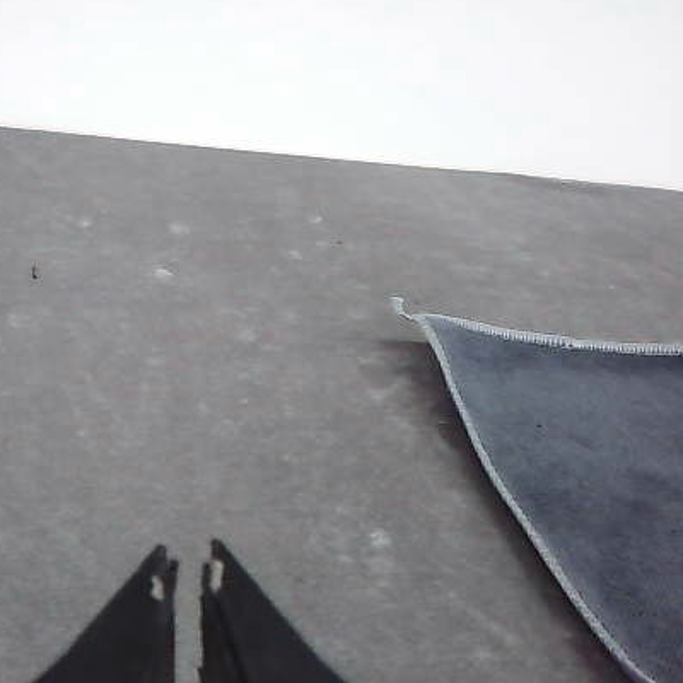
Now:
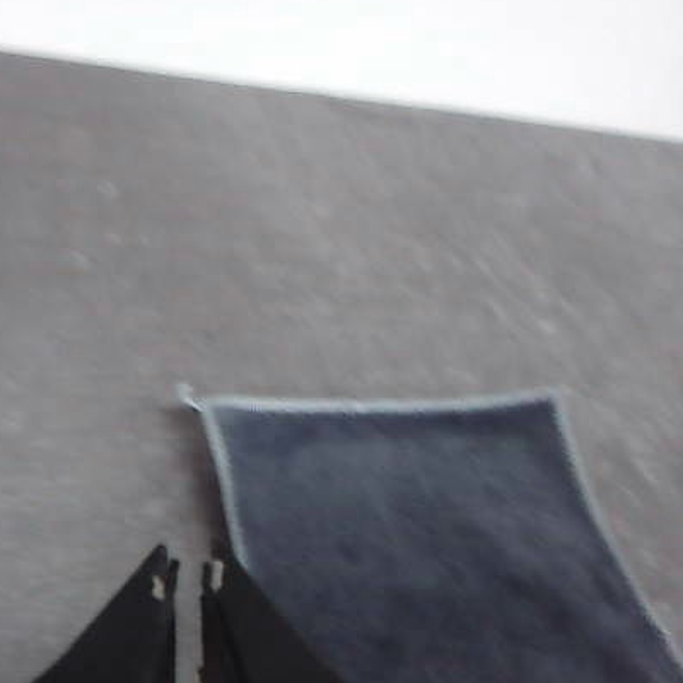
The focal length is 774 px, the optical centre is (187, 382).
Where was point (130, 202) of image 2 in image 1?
[335, 225]
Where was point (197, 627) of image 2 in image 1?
on the gripper
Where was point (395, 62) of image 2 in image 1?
[575, 141]
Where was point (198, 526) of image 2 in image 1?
[418, 411]
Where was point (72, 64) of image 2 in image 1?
[280, 157]
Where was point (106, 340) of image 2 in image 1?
[321, 296]
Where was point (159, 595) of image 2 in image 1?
on the gripper
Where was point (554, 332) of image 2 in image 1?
out of view
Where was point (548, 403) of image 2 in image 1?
out of view
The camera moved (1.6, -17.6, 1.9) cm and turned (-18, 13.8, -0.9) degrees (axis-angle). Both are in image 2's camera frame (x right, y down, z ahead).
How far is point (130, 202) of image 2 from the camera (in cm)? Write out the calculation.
Same point in image 1: (335, 225)
Lens distortion: small
Without the rotation = (335, 225) rotated by (18, -13.8, 0.9) degrees = (156, -49)
Disparity in y = -49 − 202 = -251 px
Pixels from centre = -49 − 382 = -431 px
Depth = (focal length × move down − pixels from centre × move ahead) ÷ disparity = (774 × (-17.6) − (-431) × 1.9) ÷ (-251) = (-13622.4 − (-818.9)) ÷ (-251) = -12803.5 ÷ (-251) = 51.0 cm
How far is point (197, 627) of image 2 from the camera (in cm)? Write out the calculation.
Same point in image 1: it moves with the camera, so can't triangulate
Depth ≈ 11.3 cm
